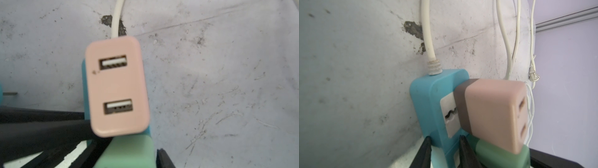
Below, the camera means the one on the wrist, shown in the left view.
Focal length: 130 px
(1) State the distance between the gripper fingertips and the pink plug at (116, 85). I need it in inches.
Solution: 2.4in
